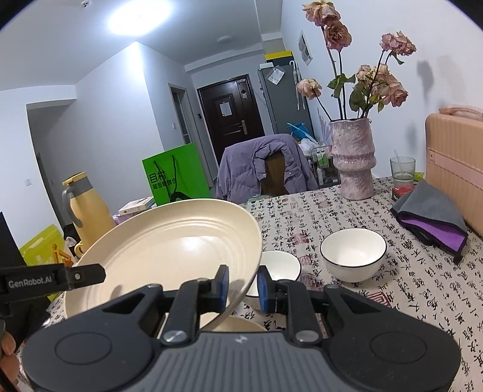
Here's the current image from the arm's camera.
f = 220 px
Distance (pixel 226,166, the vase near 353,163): 93.2 cm
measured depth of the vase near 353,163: 58.1 cm
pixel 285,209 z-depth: 72.0 cm
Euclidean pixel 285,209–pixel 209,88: 481.6 cm
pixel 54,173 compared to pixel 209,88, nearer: Pixel 54,173
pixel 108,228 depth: 65.5 cm
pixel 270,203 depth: 79.9 cm
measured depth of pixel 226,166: 139.6 cm
